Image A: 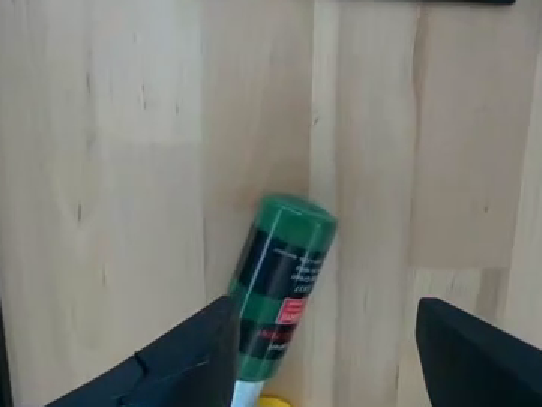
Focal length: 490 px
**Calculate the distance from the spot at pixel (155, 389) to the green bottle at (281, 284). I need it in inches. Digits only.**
5.2

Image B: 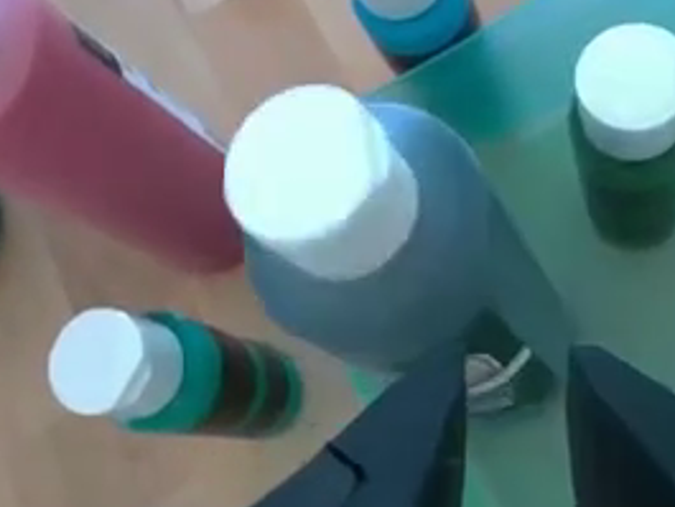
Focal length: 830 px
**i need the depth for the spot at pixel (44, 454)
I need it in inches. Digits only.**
13.0

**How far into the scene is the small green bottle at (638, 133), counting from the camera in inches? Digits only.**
7.2

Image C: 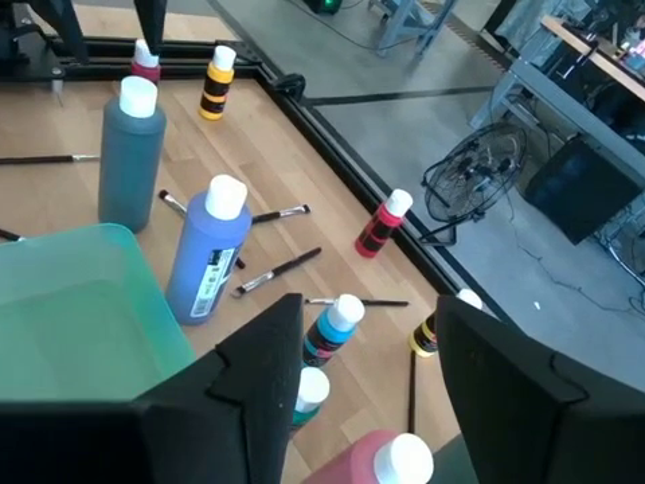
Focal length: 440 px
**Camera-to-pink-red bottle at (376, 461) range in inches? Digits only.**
9.8

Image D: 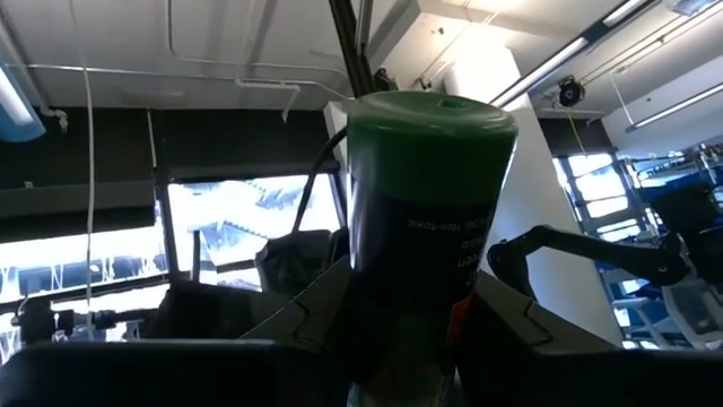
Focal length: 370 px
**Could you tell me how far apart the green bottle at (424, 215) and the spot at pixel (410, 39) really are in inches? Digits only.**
127.7

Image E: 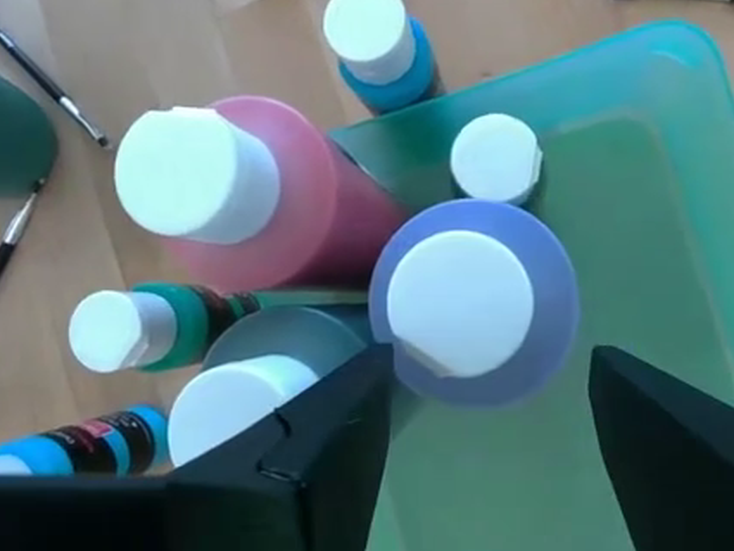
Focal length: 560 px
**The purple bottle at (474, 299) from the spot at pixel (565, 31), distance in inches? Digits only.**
8.3

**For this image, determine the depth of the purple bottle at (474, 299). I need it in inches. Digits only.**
4.0

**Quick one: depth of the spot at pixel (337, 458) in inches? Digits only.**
2.8

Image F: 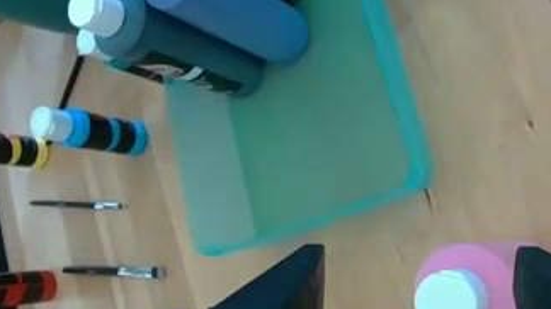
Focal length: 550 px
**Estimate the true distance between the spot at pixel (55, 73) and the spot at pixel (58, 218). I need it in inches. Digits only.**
6.4

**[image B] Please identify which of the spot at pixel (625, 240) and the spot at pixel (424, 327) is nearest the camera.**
spot at pixel (424, 327)

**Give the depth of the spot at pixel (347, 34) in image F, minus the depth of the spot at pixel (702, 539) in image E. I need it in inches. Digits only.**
15.3

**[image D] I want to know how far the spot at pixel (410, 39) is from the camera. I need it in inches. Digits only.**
117.3

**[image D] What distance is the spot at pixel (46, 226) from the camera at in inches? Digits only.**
97.1

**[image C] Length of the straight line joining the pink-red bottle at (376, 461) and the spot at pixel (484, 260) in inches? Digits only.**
81.3

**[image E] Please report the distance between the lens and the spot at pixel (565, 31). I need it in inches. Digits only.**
10.0

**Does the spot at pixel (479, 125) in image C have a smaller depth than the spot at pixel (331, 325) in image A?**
no

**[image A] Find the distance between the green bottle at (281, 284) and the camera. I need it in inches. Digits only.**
7.6

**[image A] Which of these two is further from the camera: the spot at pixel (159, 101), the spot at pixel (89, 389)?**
spot at pixel (159, 101)

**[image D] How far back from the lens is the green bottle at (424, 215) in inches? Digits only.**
2.6

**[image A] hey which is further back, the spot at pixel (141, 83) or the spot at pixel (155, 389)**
spot at pixel (141, 83)

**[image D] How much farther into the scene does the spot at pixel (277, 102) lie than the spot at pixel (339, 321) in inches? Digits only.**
130.0

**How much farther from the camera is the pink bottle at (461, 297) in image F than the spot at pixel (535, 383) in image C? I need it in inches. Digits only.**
5.9

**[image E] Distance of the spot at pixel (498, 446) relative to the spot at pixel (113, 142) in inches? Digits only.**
10.0

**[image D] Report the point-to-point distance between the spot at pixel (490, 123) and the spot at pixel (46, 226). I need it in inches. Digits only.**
128.1

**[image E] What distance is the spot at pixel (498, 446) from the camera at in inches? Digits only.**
10.1

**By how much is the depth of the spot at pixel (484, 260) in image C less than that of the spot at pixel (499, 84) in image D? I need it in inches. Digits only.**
41.1

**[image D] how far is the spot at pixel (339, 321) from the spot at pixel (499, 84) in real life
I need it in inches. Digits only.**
139.0

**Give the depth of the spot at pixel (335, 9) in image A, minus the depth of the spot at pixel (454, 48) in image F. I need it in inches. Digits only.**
-7.5

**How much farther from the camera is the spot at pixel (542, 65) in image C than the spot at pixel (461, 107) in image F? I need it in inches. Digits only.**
97.7

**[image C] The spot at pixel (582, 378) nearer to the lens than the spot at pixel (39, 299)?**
yes

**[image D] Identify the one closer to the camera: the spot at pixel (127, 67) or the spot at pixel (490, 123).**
spot at pixel (490, 123)

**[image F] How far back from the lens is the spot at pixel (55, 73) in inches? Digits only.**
26.0

